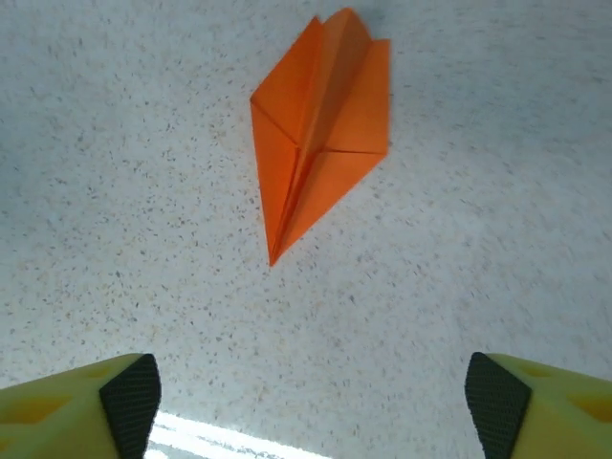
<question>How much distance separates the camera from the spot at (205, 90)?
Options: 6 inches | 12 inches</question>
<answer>12 inches</answer>
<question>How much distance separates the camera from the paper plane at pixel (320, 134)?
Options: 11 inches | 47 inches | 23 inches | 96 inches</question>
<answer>11 inches</answer>
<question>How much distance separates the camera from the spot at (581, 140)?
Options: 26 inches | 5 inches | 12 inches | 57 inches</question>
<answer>12 inches</answer>
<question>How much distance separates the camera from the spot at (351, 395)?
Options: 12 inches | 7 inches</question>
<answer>12 inches</answer>
